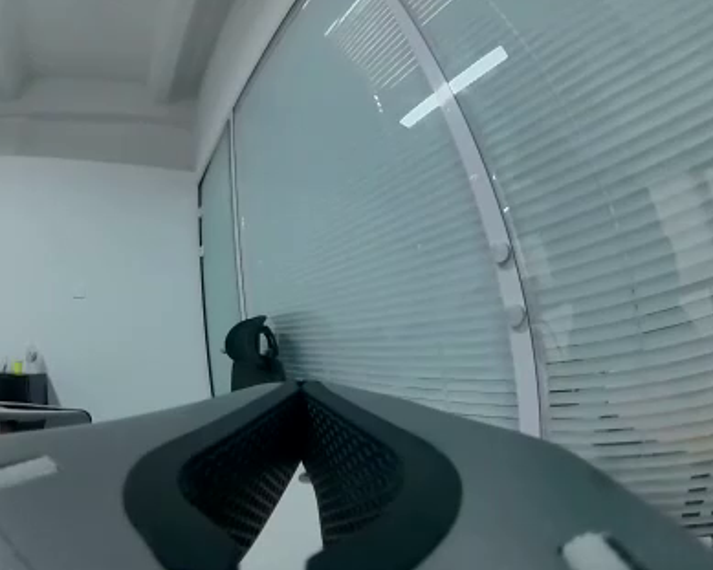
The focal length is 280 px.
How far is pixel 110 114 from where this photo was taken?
62.57 inches

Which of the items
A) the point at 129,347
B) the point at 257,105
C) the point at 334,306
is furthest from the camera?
the point at 129,347

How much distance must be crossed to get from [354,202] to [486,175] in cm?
34.4

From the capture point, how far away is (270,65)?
984 mm

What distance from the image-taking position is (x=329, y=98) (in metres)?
0.719

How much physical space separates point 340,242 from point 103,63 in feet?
9.568

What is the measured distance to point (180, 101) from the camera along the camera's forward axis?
2.052 metres

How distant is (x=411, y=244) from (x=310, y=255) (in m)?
0.367

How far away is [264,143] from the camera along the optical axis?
3.404 feet

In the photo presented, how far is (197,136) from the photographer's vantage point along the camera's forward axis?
6.671 feet

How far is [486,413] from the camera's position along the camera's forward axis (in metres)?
0.474

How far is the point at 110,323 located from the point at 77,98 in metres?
2.140

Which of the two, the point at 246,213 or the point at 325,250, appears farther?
the point at 246,213

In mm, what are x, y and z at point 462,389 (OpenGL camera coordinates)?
(201, -196, -509)

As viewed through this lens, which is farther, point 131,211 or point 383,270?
point 131,211

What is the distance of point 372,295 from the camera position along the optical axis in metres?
0.663

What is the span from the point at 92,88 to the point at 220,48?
4.573 feet

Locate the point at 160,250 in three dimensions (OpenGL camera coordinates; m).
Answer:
(-1.481, 0.236, -1.759)

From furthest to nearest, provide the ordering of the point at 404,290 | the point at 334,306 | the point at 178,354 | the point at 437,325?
the point at 178,354, the point at 334,306, the point at 404,290, the point at 437,325

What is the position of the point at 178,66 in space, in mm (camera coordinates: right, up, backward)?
(-1595, 2023, -1745)

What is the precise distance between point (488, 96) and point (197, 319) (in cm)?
215.5

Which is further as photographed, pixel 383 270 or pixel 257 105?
pixel 257 105

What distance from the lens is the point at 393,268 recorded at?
2.016ft
